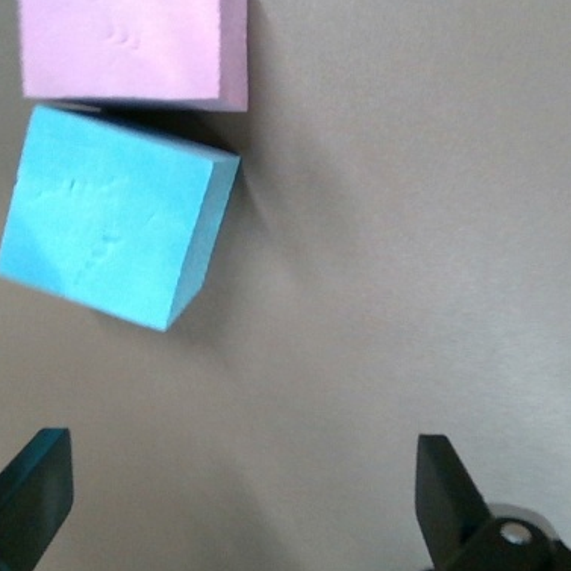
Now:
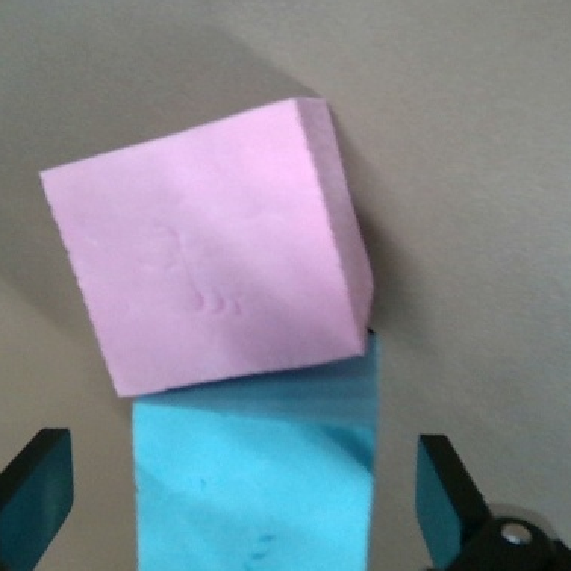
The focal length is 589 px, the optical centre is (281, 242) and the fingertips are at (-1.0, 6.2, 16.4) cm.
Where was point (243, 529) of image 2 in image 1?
[96, 230]
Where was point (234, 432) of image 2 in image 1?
[109, 147]
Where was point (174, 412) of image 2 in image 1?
[66, 119]
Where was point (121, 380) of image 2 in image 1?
[31, 82]
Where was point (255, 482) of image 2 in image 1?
[117, 191]
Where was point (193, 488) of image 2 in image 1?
[64, 187]
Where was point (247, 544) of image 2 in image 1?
[95, 243]
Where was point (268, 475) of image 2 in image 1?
[127, 186]
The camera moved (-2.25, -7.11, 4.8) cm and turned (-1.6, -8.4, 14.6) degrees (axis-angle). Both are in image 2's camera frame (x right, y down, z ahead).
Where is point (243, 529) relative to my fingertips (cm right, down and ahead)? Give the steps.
Match in image 1: (96, 230)
Lens distortion: small
With the camera's turn undone = (96, 230) rotated by (1.6, 8.4, -14.6) degrees = (187, 249)
Disparity in y = 249 - 529 = -280 px
Pixels from centre = 249 - 242 = 7 px
Depth = (focal length * move down - pixels from centre * move ahead) / disparity = (589 * (-7.11) - 7 * 4.8) / (-280) = (-4187.79 - 33.6) / (-280) = -4221.39 / (-280) = 15.1 cm
Right of the camera = (x - centre x) * depth / focal length = (243 - 281) * 15.1 / 589 = -1.0 cm
Down from the camera = (y - centre y) * depth / focal length = (529 - 242) * 15.1 / 589 = 7.4 cm
From the fingertips = (right, down, depth) - fingertips = (-1.0, 7.4, 15.1) - (-1.0, 6.2, 16.4) = (0.0, 1.2, -1.3) cm
Would the fingertips close on that exact spot? maybe
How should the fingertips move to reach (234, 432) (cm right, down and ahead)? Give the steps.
Match in image 1: (109, 147)
Lens distortion: small
With the camera's turn undone = (109, 147) rotated by (1.6, 8.4, -14.6) degrees = (178, 168)
Disparity in y = 168 - 432 = -264 px
Pixels from centre = 168 - 242 = -74 px
Depth = (focal length * move down - pixels from centre * move ahead) / disparity = (589 * (-7.11) - (-74) * 4.8) / (-264) = (-4187.79 - (-355.2)) / (-264) = -3832.59 / (-264) = 14.5 cm
Right of the camera = (x - centre x) * depth / focal length = (234 - 281) * 14.5 / 589 = -1.2 cm
Down from the camera = (y - centre y) * depth / focal length = (432 - 242) * 14.5 / 589 = 4.7 cm
From the fingertips = (right, down, depth) - fingertips = (-1.2, 4.7, 14.5) - (-1.0, 6.2, 16.4) = (-0.2, -1.5, -1.9) cm
Would the fingertips close on that exact spot? maybe
